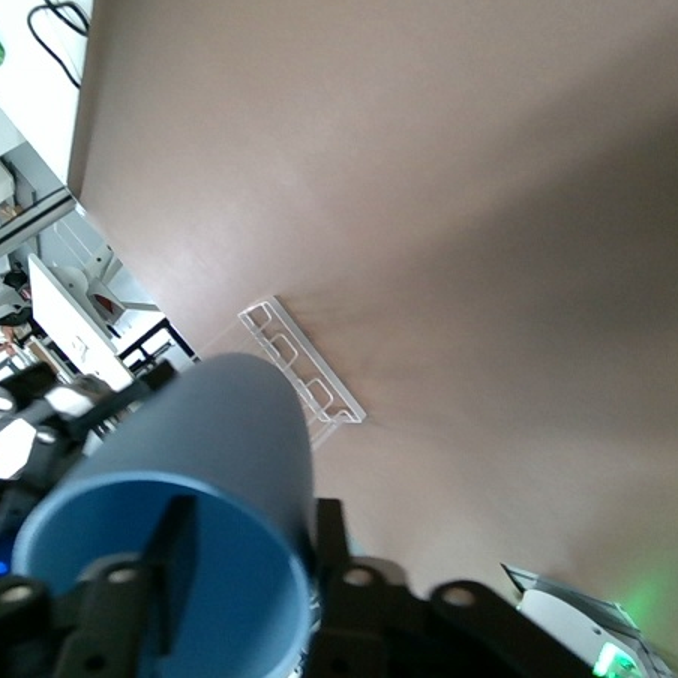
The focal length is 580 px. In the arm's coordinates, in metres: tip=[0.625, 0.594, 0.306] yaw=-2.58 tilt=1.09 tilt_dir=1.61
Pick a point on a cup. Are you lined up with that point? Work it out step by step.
Cup: at (248, 423)
Where the gripper would land if lowered straight down: (314, 470)
Offset right in the picture ≈ -0.020 m
Offset up in the picture ≈ 0.014 m
Picture right, in the arm's axes = (cos(yaw), sin(yaw)) = (cos(-2.58), sin(-2.58)) = (-0.846, -0.533)
Picture up, in the arm's axes = (-sin(yaw), cos(yaw)) = (0.533, -0.846)
Move = offset right × picture right + offset up × picture up = -0.020 × (-0.846, -0.533) + 0.014 × (0.533, -0.846) = (0.024, -0.001) m
Goal = tip + move = (0.625, 0.594) + (0.024, -0.001) = (0.649, 0.593) m
Distance to move = √(0.024² + (-0.001)²) = 0.024 m
Lined up (within 0.02 m)? 0.024 ≥ 0.02, so no
